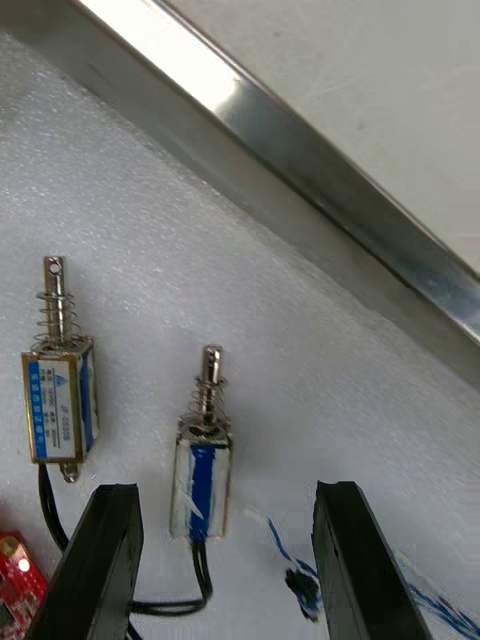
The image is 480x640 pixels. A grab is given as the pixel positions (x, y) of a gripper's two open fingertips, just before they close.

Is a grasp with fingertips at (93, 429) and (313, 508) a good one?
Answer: No

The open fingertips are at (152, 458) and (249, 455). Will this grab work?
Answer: Yes

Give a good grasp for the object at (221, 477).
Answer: [[136, 466], [264, 467]]

